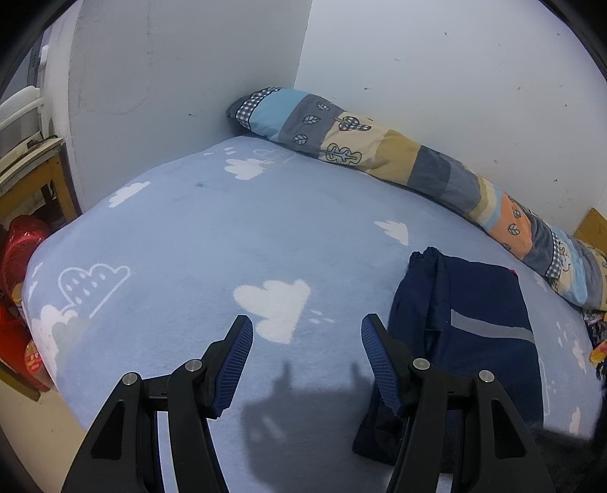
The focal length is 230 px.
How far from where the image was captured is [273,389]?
172mm

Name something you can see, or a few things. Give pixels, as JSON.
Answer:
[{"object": "folded navy garment", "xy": [481, 333]}, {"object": "patchwork bolster", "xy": [398, 159]}, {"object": "light blue bed sheet", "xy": [197, 227]}]

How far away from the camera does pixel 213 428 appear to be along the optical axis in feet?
0.440
